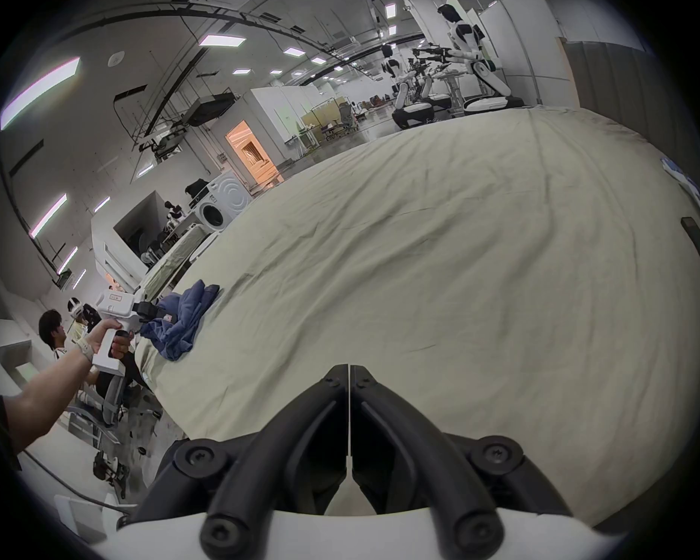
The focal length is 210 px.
nearest pick (the point at (527,295), the point at (286,94)): The point at (527,295)
depth to the point at (477,138): 413 mm
farther object (the point at (180,365) | the point at (194,201)): The point at (194,201)
the point at (286,94) / the point at (270,172) distance: 3013 mm
spatial distance the point at (477,138) to the point at (285,324): 614 mm
the point at (270,172) or the point at (285,324) farther away: The point at (270,172)
3D dist the point at (527,295) to the point at (180,365): 520 mm
